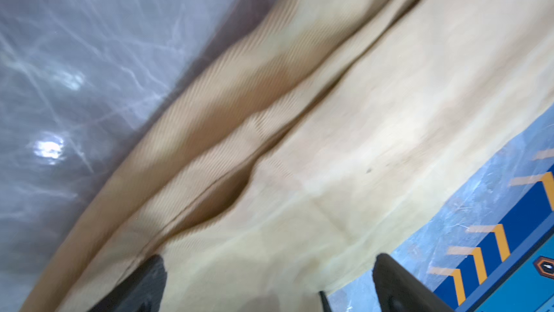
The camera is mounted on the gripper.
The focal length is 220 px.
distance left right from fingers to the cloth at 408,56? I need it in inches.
About 2.5 in to the right, I think.

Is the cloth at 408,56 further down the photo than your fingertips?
No.

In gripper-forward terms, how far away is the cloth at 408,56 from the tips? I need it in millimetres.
The cloth at 408,56 is 43 mm ahead.

